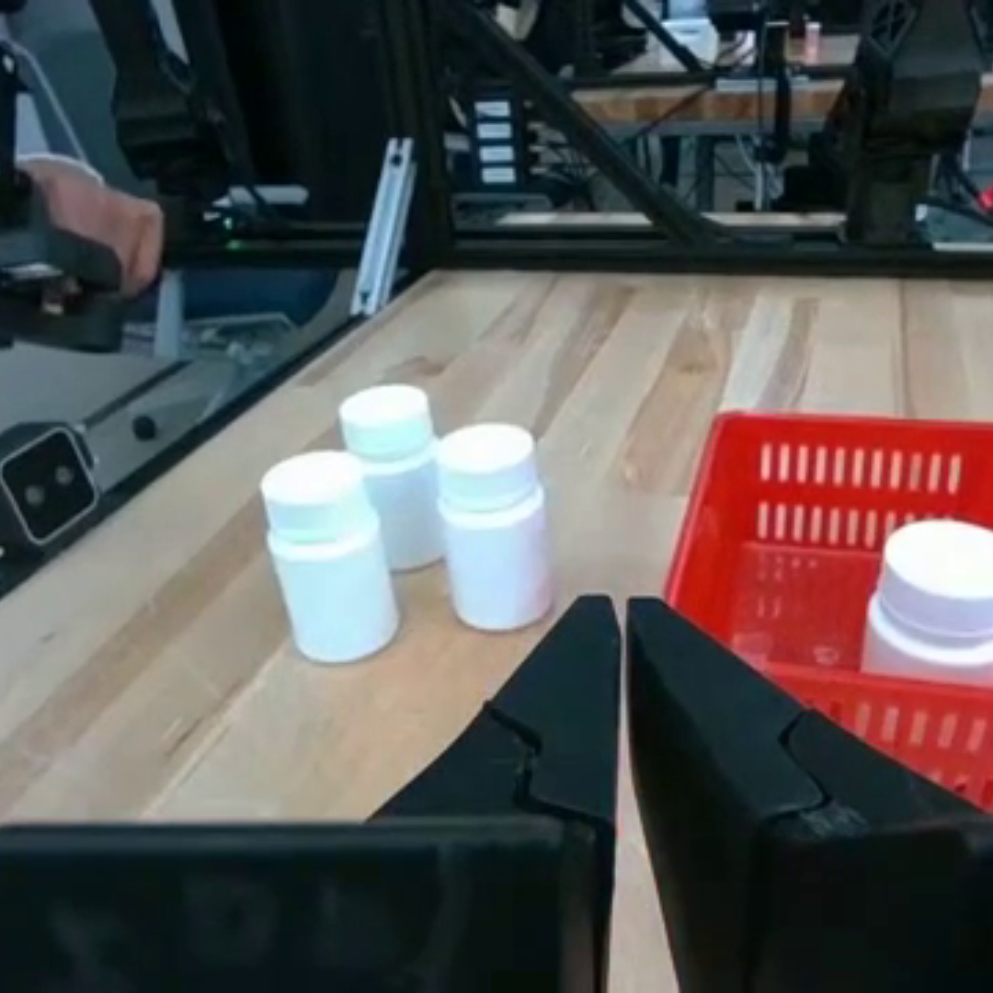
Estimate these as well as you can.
For the bottle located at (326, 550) to get to the red basket located at (812, 484), it must be dragged across the image to the right.
To reach the bottle, the round white cap located at (953, 564) would have to move horizontally in the image, toward the left.
